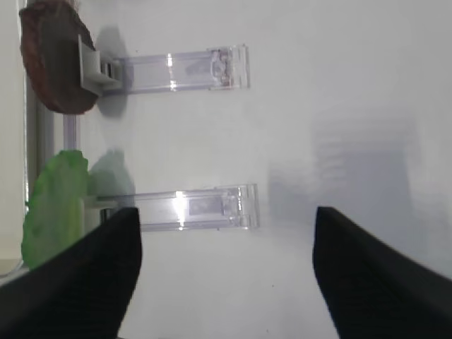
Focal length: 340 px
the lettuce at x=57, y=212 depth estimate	248 mm
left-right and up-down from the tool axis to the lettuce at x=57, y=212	left by 121 mm and down by 59 mm
